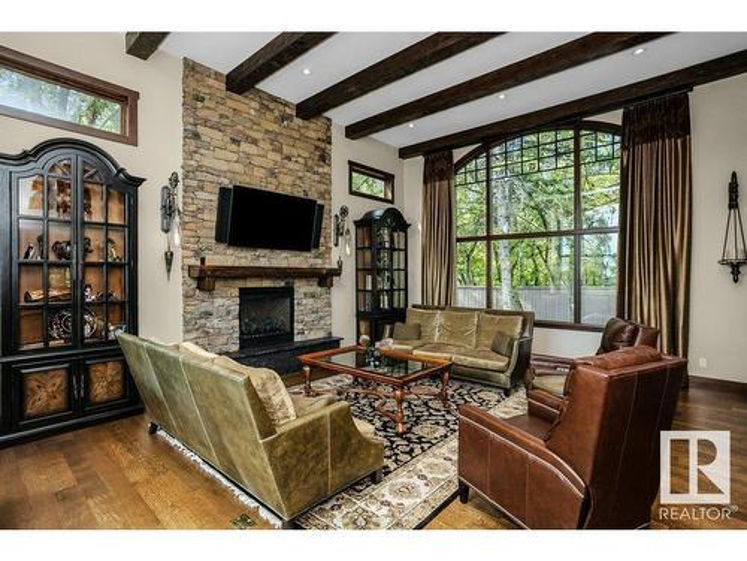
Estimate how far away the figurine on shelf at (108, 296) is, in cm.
367.7
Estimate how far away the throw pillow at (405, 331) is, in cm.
561.7
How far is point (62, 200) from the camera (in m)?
3.447
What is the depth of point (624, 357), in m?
1.670
